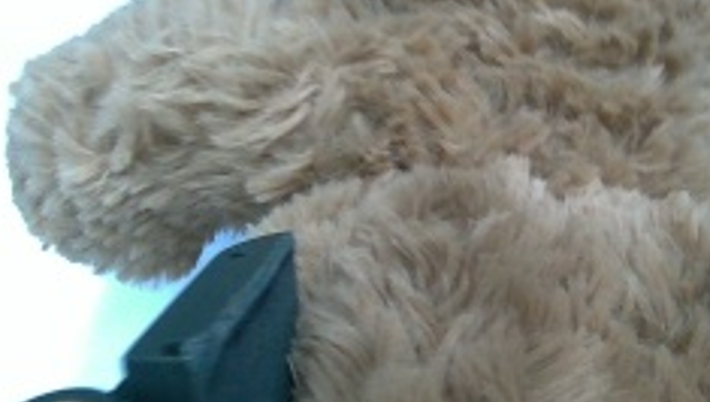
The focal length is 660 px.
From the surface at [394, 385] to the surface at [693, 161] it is 7.4 cm.
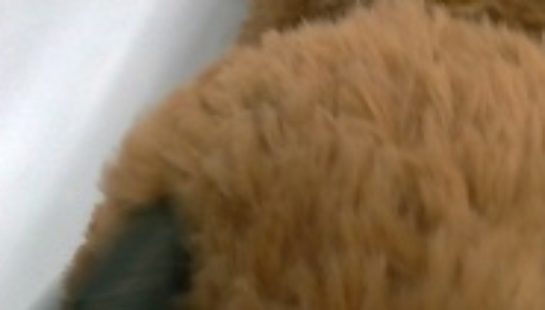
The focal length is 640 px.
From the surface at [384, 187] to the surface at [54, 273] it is 13.4 cm.
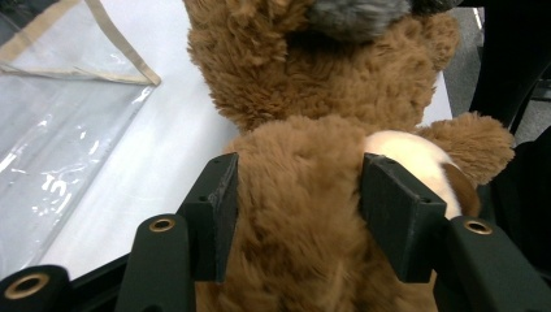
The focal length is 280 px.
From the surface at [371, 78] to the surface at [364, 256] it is 9.9 cm.
